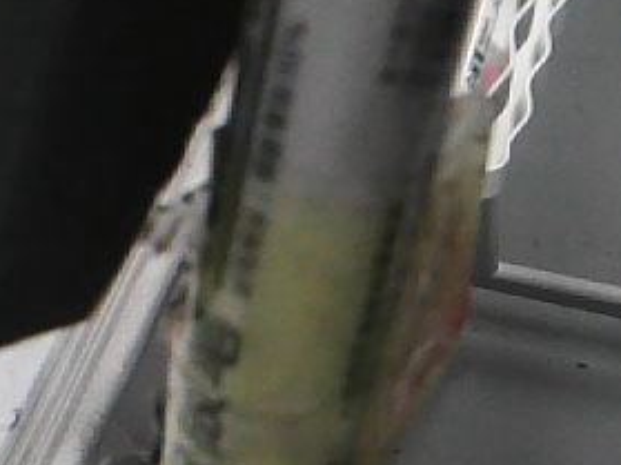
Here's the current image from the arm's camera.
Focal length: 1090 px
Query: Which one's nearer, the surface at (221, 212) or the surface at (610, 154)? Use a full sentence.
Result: In this photo, of the surface at (221, 212) and the surface at (610, 154), the one closer to the camera is the surface at (221, 212).
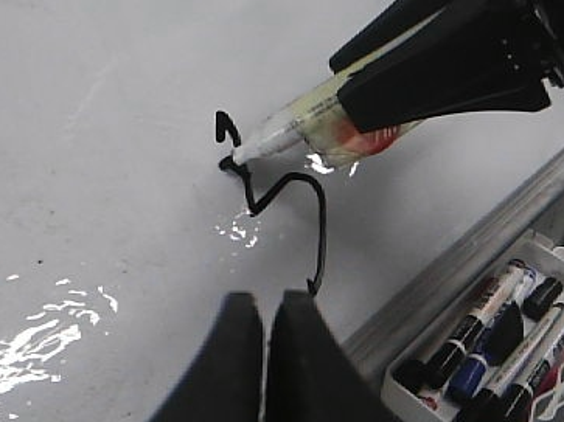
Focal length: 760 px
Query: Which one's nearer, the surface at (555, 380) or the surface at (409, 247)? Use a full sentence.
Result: In this photo, of the surface at (555, 380) and the surface at (409, 247), the one closer to the camera is the surface at (409, 247).
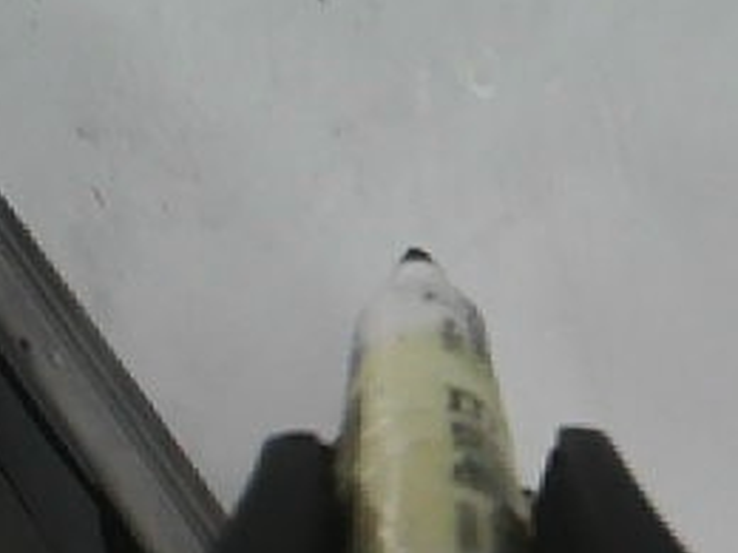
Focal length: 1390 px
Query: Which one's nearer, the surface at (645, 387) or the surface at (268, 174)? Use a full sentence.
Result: In this photo, of the surface at (645, 387) and the surface at (268, 174), the one closer to the camera is the surface at (645, 387).
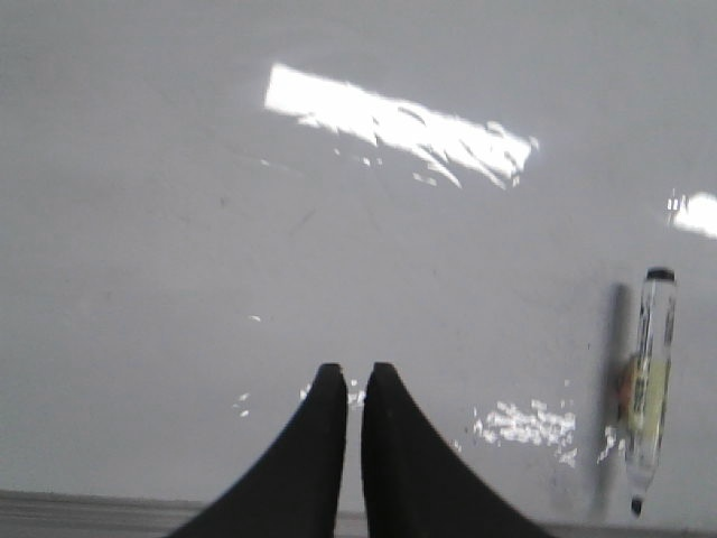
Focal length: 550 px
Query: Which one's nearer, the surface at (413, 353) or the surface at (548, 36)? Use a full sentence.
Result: In this photo, of the surface at (413, 353) and the surface at (548, 36), the one closer to the camera is the surface at (413, 353).
